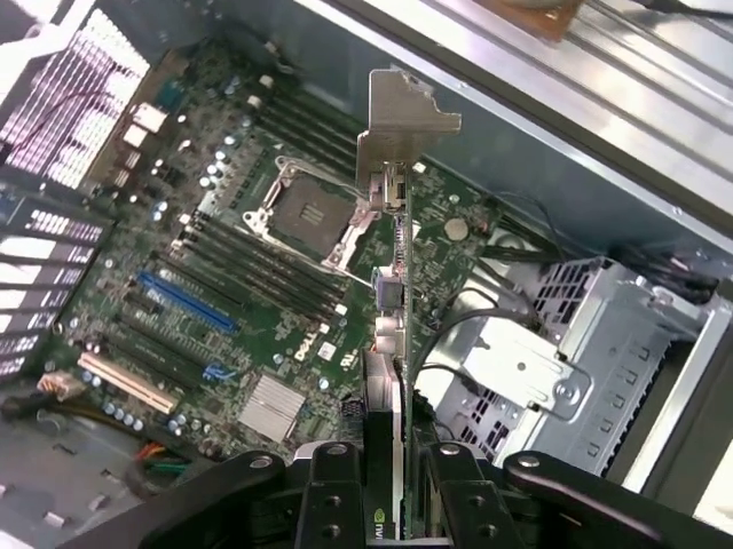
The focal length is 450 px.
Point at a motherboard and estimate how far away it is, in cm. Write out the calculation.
Position in the image: (218, 323)
Edge pixels: (178, 439), (292, 77)
Apparent span = √((292 − 178)² + (439 − 77)²) = 380 px
True span ≈ 32.0 cm
Distance = focal length × true span / apparent span = 450 × 32.0 / 380 = 37.9 cm
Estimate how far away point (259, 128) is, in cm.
38.8
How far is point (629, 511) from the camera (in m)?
0.081
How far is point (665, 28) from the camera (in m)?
0.430
